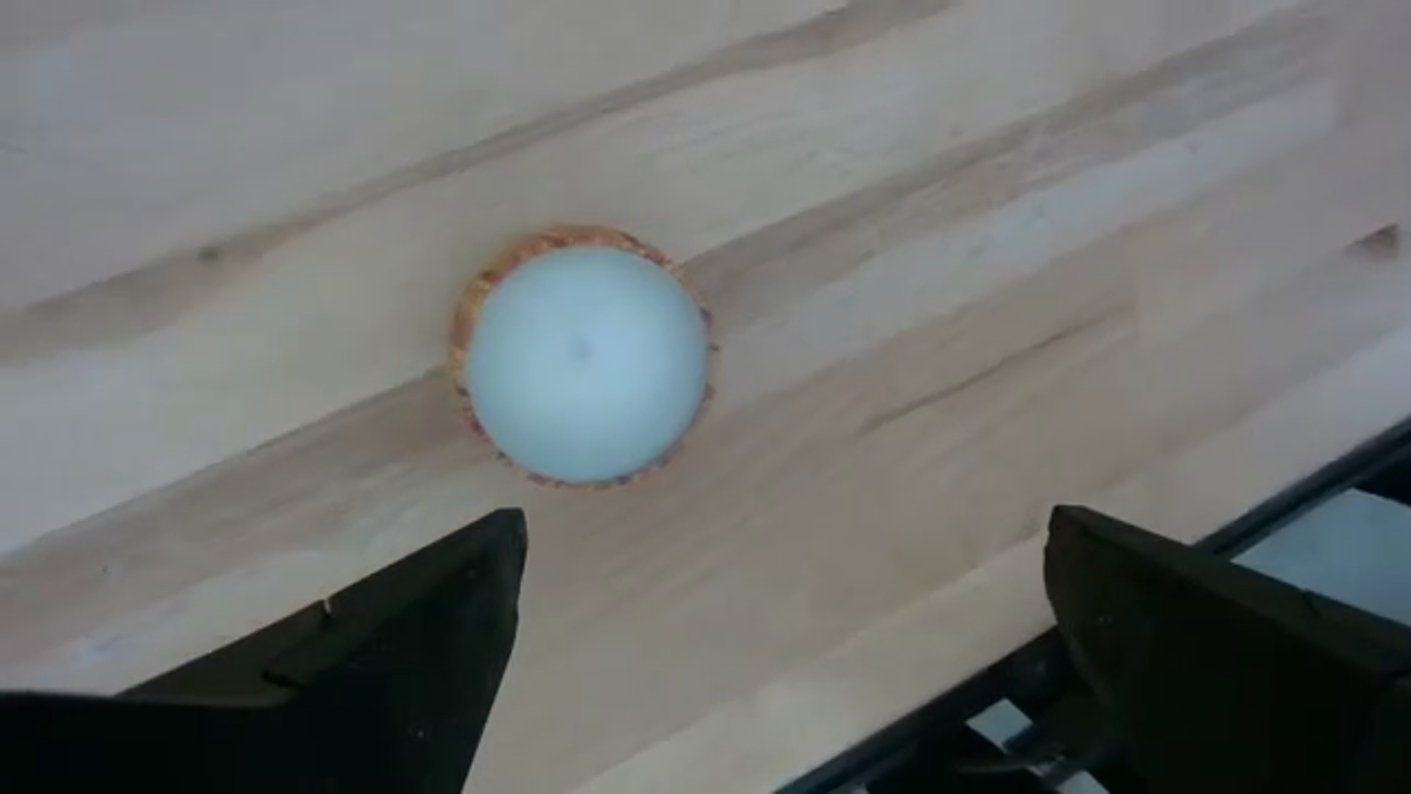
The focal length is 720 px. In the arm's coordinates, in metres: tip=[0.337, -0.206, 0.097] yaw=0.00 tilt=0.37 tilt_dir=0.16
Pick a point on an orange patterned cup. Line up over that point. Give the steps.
Orange patterned cup: pixel (585, 365)
Where the gripper would land: (655, 408)
Gap right in the image ≈ -0.016 m
Gap up in the image ≈ 0.011 m
Image right, in the arm's axes = (cos(yaw), sin(yaw)) = (cos(0.00), sin(0.00)) = (1.000, 0.000)
Image up, in the arm's axes = (-sin(yaw), cos(yaw)) = (0.000, 1.000)
Move = gap right × image right + gap up × image up = -0.016 × (1.000, 0.000) + 0.011 × (0.000, 1.000) = (-0.016, 0.011) m
New position = tip + move = (0.337, -0.206) + (-0.016, 0.011) = (0.321, -0.195) m
Distance to move = √((-0.016)² + 0.011²) = 0.019 m
Lined up before moving (within 0.02 m)? 0.019 < 0.02, so yes
